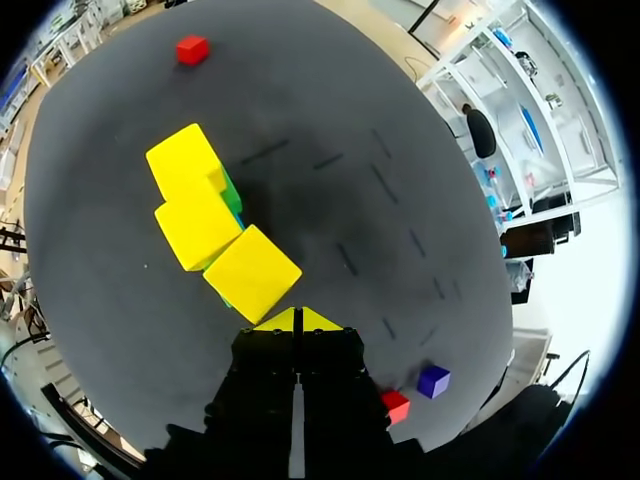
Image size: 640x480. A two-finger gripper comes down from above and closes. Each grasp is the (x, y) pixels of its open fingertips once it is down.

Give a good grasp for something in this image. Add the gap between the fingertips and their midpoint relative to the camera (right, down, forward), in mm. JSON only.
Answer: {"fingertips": [[173, 260], [263, 199]], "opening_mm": 62, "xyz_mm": [-48, -2, 109]}

